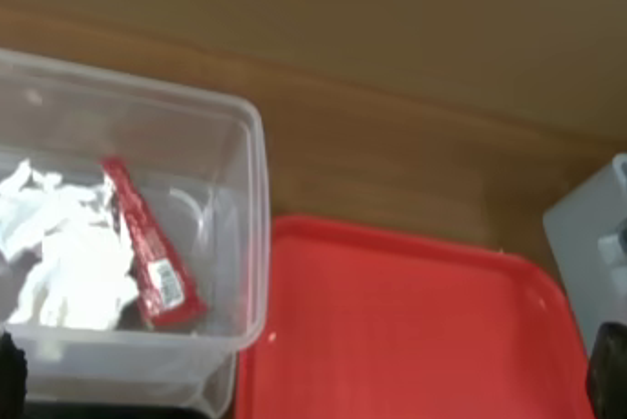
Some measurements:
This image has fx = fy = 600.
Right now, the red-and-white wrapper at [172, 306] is 324 millimeters from the gripper tips.
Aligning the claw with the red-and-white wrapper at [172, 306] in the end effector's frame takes 89 millimeters to the left and 200 millimeters down.
